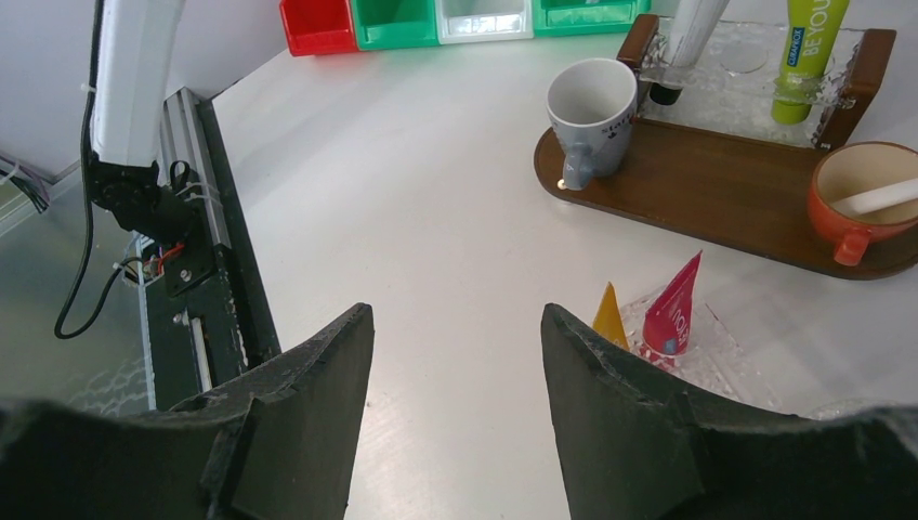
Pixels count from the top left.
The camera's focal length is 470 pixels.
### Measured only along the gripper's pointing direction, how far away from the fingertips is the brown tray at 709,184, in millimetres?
Approx. 213 mm.

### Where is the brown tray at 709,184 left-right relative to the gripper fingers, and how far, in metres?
0.209 m right or so.

